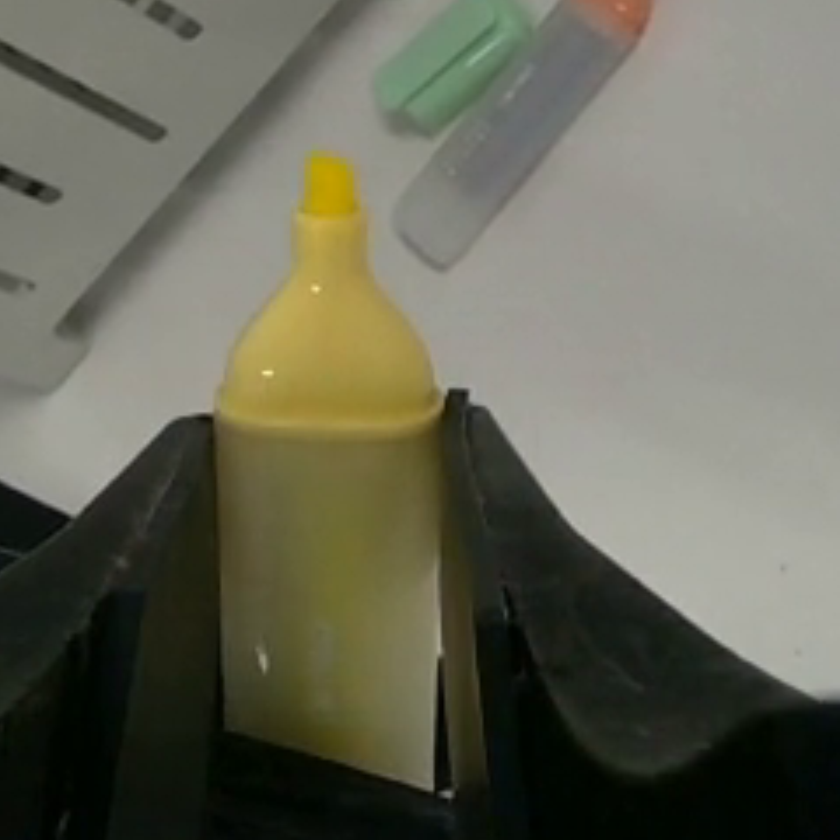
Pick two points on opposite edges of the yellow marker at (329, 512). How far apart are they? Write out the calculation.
True span ~ 6.4 cm
Edge pixels: (329, 159), (329, 757)
Span in the image = 757 - 159 = 598 px
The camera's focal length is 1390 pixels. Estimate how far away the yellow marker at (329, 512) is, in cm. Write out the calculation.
Depth = focal length * true span / span in the image = 1390 * 6.4 / 598 = 14.9 cm
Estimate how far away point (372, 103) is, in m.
0.402
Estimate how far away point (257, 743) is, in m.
0.147
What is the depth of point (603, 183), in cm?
35.0
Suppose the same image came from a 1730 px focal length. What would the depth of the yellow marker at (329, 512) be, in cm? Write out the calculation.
Depth = focal length * true span / span in the image = 1730 * 6.4 / 598 = 18.5 cm
